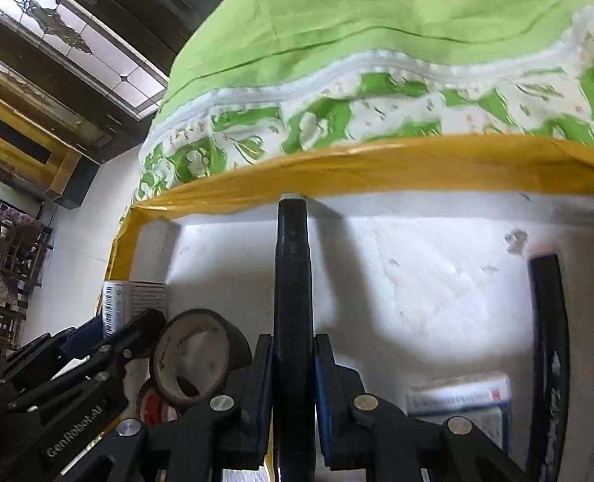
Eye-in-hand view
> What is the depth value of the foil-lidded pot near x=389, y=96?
Foil-lidded pot not visible
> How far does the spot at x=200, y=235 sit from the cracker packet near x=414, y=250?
Can't see any cracker packet
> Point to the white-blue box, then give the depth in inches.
x=459, y=401, 2.9 inches
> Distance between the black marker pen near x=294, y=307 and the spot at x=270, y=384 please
1.1 inches
